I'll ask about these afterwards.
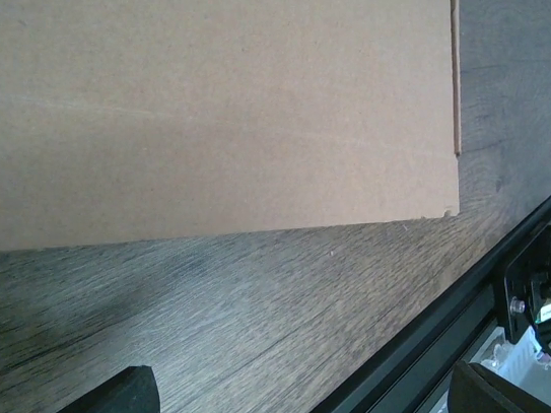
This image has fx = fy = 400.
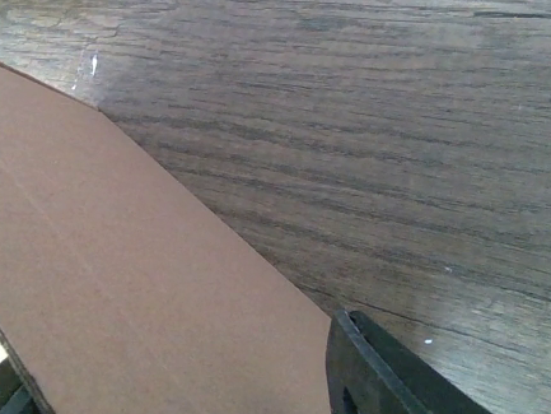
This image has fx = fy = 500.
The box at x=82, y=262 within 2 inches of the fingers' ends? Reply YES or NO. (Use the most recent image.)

YES

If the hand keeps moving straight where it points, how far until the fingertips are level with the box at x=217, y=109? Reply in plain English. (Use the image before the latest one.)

The remaining forward travel before the fingers are even with the box at x=217, y=109 is 1.8 inches.

